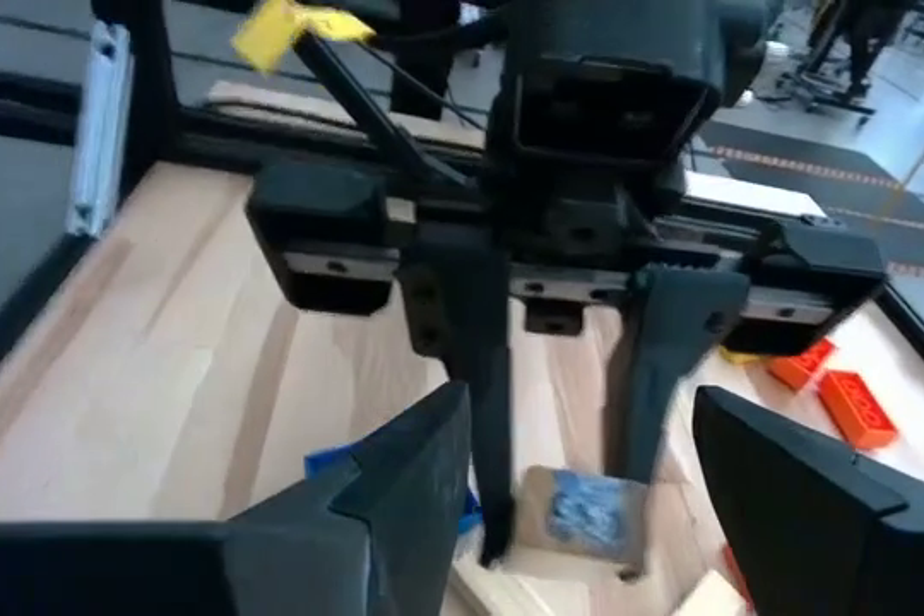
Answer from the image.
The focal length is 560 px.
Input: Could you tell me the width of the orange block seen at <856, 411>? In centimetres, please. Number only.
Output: 3.9
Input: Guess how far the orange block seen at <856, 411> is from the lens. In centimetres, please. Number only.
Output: 43.6
